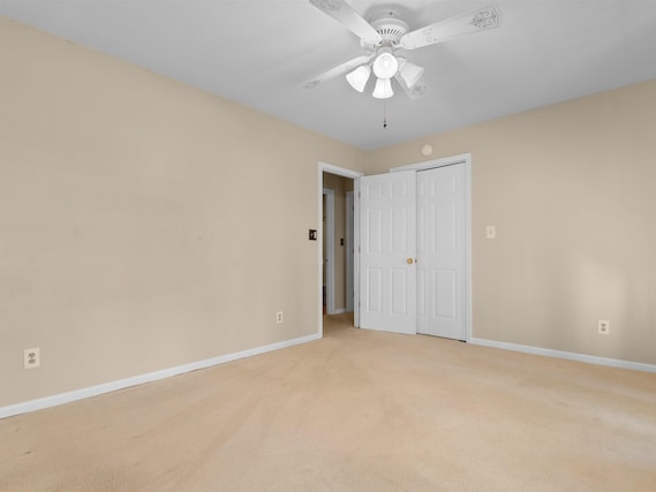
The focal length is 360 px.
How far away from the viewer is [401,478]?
1.59 meters

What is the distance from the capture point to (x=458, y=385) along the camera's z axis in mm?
2740

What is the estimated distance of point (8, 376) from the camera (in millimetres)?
2183

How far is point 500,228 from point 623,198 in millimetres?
1047

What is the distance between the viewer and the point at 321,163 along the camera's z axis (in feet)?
14.5

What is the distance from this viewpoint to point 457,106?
11.8 feet

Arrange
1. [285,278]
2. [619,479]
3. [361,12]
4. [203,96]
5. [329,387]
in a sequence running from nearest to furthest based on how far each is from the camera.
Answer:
[619,479]
[361,12]
[329,387]
[203,96]
[285,278]

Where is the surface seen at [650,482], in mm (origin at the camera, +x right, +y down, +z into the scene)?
(1405, 1030, 1584)

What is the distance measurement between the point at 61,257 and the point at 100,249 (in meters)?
0.24

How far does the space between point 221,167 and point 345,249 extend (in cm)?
312

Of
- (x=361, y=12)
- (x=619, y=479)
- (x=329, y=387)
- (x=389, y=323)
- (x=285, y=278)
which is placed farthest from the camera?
(x=389, y=323)

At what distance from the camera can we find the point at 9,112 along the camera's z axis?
2233 millimetres

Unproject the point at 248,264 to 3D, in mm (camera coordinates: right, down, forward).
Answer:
(-795, 184, 3559)

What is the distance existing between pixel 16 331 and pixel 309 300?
2.63 m

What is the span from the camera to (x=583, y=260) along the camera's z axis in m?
3.39

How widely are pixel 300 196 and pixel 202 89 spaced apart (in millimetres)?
1495

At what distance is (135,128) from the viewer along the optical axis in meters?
2.79

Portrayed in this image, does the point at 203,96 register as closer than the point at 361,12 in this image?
No

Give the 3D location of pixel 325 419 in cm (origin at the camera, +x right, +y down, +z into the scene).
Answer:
(-2, 104, 215)

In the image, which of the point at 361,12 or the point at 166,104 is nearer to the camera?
the point at 361,12

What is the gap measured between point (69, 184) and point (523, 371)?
3818 millimetres

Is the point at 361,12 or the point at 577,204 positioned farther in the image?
the point at 577,204

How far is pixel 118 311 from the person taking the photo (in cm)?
264
